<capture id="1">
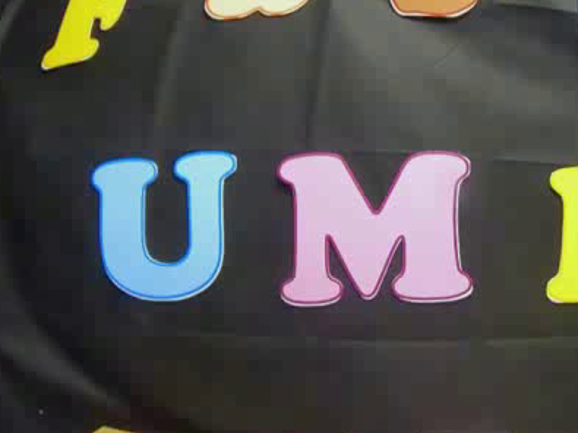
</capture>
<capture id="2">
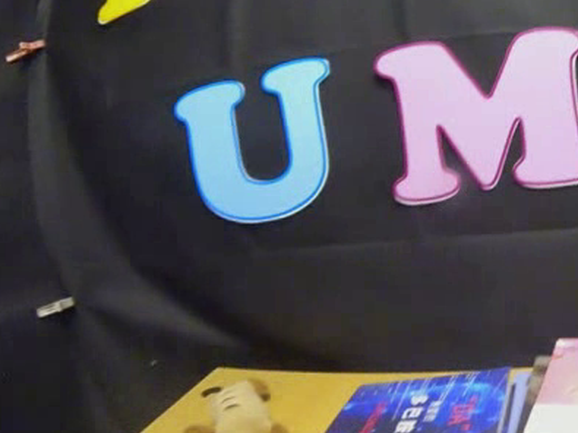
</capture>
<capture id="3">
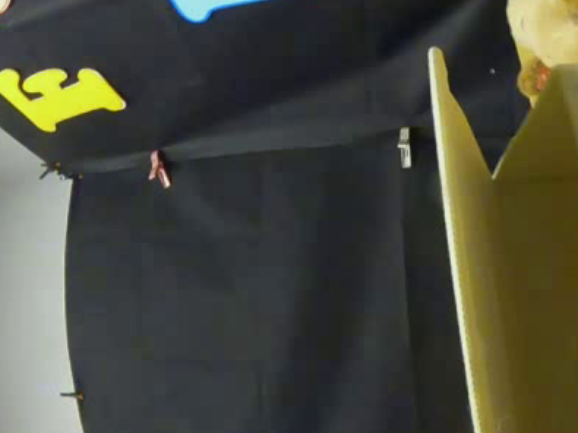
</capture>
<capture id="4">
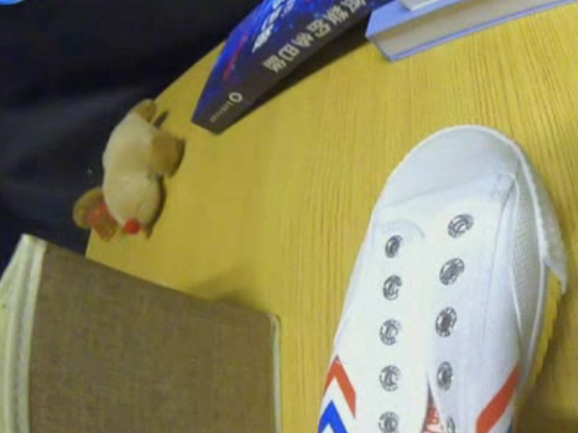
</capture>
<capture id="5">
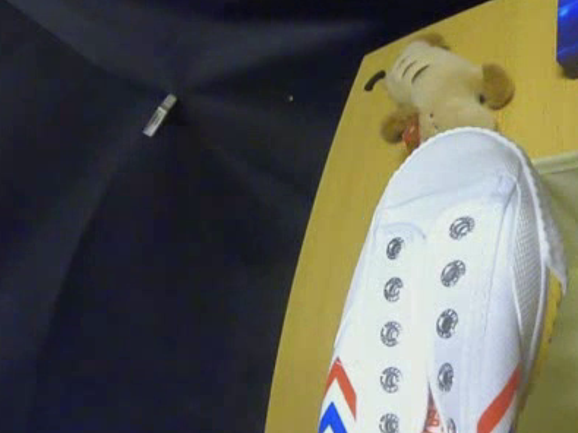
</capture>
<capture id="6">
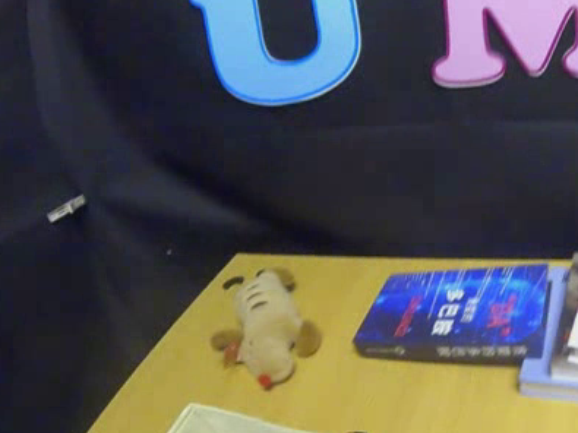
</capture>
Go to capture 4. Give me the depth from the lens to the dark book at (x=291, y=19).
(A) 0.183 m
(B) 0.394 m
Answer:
(B) 0.394 m
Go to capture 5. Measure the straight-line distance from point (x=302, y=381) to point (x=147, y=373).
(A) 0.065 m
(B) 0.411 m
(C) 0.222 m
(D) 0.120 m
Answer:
(B) 0.411 m
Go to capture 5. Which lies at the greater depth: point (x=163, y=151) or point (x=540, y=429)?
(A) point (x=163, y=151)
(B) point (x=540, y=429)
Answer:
(A) point (x=163, y=151)
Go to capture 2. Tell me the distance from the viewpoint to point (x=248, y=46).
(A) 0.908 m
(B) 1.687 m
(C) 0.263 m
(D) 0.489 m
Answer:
(A) 0.908 m
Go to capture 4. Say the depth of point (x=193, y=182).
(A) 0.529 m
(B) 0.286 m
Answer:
(A) 0.529 m
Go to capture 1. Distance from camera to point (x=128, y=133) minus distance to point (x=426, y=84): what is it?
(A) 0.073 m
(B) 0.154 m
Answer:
(B) 0.154 m
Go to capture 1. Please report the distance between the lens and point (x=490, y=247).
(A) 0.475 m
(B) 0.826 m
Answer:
(B) 0.826 m
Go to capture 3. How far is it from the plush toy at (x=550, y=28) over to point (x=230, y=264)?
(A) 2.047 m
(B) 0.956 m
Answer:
(B) 0.956 m
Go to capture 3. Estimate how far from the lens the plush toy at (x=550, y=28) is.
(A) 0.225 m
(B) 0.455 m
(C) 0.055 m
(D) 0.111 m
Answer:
(B) 0.455 m
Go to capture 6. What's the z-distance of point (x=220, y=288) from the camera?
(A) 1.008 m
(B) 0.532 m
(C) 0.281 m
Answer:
(A) 1.008 m
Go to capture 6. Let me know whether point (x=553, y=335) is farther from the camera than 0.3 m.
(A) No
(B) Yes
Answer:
(B) Yes
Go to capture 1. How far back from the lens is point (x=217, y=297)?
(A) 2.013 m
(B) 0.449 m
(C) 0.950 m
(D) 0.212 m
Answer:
(C) 0.950 m
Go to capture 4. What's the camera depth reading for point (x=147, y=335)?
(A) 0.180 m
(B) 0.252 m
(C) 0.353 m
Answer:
(B) 0.252 m
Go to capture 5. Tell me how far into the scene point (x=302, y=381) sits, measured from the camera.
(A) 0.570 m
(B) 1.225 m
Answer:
(A) 0.570 m
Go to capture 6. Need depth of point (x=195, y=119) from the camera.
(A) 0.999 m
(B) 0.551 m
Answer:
(A) 0.999 m
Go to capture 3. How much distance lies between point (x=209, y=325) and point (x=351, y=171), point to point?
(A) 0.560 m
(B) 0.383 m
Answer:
(A) 0.560 m
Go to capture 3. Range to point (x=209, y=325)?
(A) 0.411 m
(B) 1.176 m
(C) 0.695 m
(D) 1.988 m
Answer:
(B) 1.176 m
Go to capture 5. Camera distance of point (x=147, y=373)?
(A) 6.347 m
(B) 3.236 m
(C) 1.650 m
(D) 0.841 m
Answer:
(D) 0.841 m
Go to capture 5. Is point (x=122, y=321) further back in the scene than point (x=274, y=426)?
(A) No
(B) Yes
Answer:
(B) Yes
